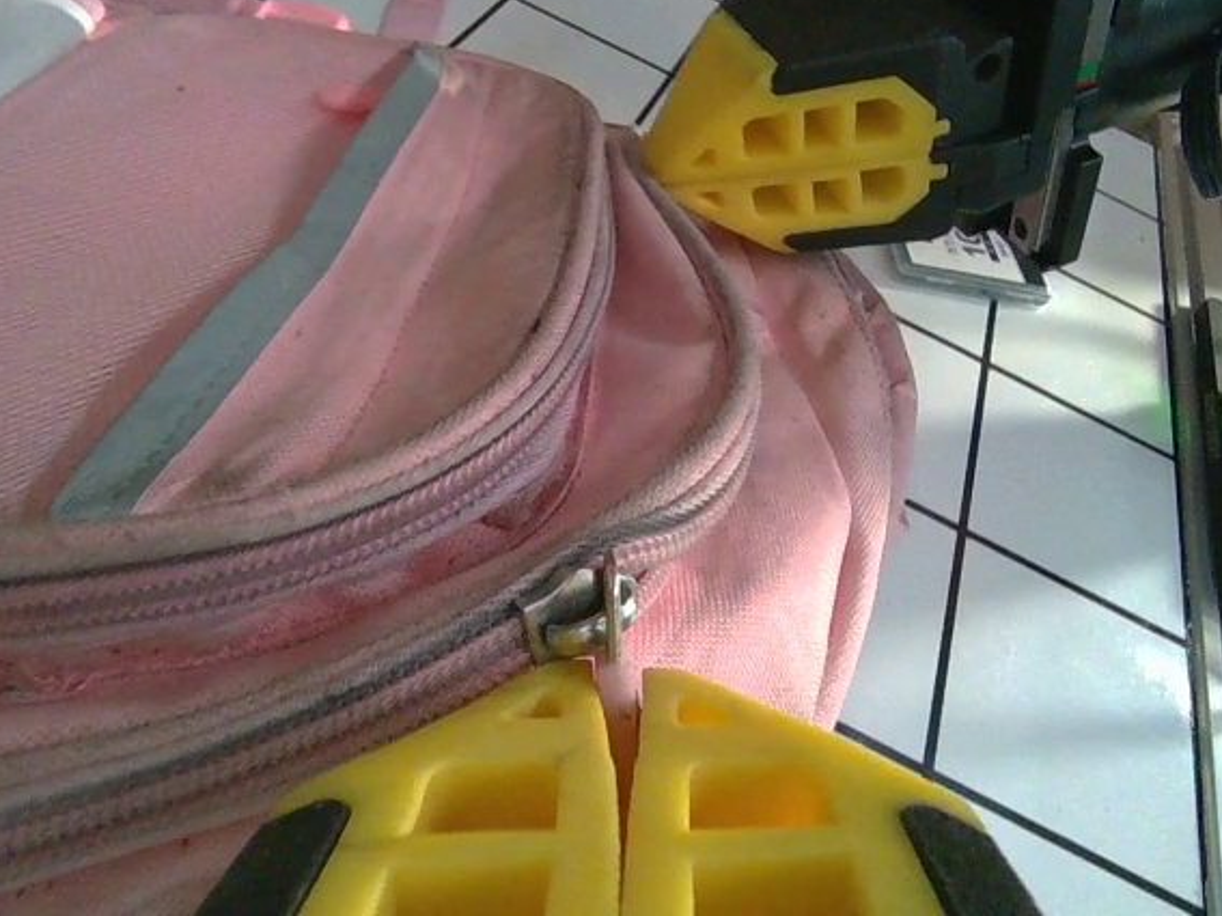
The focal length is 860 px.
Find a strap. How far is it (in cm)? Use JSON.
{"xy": [414, 11], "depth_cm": 43.3}
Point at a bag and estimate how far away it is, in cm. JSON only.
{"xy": [341, 397], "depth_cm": 12.4}
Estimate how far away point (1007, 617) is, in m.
0.317
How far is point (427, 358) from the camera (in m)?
0.133
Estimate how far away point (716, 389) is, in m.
0.129
